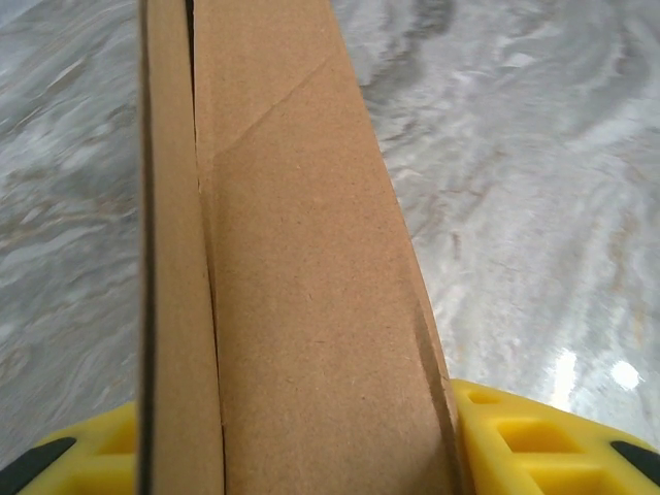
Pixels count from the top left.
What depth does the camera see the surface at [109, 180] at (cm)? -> approximately 32.3 cm
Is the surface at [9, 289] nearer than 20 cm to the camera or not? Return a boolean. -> false
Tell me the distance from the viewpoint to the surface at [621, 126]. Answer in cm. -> approximately 36.5 cm
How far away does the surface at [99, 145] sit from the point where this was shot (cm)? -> approximately 34.1 cm
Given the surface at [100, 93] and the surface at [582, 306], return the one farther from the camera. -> the surface at [100, 93]
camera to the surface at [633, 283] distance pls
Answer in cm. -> approximately 28.8 cm
